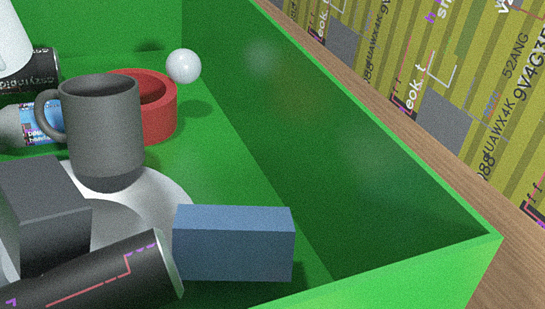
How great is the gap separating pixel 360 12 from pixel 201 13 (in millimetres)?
420

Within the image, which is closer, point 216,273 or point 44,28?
point 216,273

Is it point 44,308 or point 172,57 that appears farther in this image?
point 172,57

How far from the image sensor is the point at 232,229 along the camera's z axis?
380 mm

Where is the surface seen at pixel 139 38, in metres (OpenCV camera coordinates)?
(-0.199, -0.174, 0.745)

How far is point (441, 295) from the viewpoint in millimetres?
280

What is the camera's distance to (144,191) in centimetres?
49.4

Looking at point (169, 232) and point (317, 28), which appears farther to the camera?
point (317, 28)

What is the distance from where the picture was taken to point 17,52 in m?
0.556

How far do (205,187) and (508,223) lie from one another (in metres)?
0.333

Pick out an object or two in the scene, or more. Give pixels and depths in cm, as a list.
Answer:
- block (42, 214): 31.5 cm
- ball (183, 66): 58.2 cm
- mug (98, 123): 45.5 cm

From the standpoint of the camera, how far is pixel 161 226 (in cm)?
46.3

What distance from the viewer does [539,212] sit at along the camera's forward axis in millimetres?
701

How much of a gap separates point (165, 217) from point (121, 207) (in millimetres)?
48

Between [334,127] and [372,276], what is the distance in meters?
0.183

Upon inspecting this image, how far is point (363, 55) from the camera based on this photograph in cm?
99.2

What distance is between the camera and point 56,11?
2.211 ft

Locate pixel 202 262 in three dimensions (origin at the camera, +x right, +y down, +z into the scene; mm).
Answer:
(-54, 84, 386)
